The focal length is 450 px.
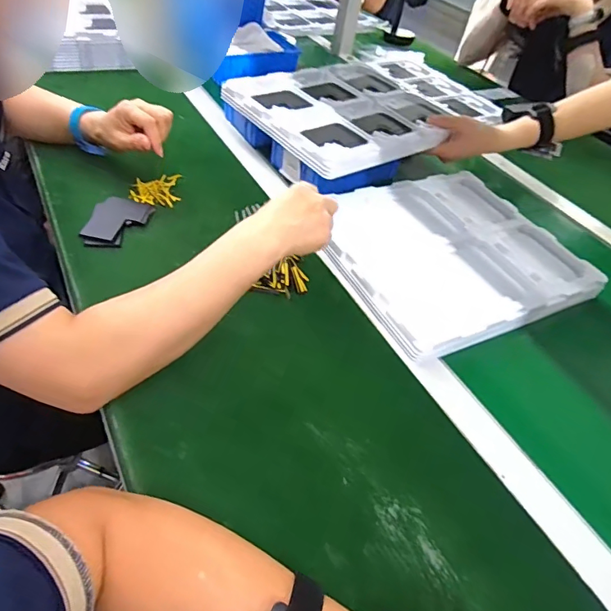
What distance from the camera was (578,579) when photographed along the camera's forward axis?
37.6 centimetres

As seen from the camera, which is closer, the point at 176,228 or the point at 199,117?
the point at 176,228

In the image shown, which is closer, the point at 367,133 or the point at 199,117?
the point at 367,133

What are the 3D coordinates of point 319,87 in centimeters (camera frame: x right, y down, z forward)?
(2.1, -36.7, 76.5)

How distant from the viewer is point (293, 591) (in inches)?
10.85

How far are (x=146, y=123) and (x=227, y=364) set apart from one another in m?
0.338

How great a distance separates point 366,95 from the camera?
775mm

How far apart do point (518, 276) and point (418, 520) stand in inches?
13.97

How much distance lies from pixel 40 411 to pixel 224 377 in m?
0.302

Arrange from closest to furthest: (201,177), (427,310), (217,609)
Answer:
(217,609) < (427,310) < (201,177)

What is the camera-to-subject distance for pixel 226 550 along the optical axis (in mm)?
287

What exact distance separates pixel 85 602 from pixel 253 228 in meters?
0.314

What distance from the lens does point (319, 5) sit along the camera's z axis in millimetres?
1325

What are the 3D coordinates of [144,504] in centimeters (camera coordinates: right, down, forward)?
(-10.9, 13.4, 29.6)

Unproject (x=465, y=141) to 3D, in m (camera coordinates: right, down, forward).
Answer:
(0.249, -0.258, 0.728)

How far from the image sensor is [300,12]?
123.5 centimetres

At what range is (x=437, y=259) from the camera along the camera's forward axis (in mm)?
597

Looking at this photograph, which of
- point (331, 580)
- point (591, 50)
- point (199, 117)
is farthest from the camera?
point (591, 50)

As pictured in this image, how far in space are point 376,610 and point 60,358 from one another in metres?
0.307

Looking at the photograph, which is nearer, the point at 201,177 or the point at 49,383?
the point at 49,383

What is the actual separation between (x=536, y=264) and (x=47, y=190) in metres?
0.660

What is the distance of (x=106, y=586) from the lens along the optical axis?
257mm

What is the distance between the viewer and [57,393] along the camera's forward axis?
362 mm
